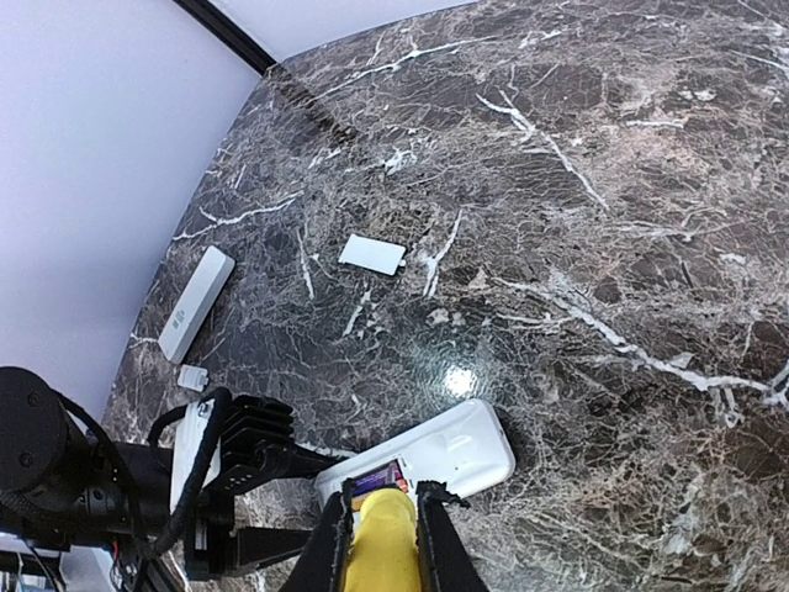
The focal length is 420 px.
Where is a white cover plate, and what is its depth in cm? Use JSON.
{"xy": [371, 254], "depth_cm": 33.3}
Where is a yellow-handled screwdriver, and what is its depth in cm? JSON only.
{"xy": [385, 555], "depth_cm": 6.6}
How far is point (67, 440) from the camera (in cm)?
13.7
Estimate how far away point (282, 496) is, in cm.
29.5
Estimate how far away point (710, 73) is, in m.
0.217
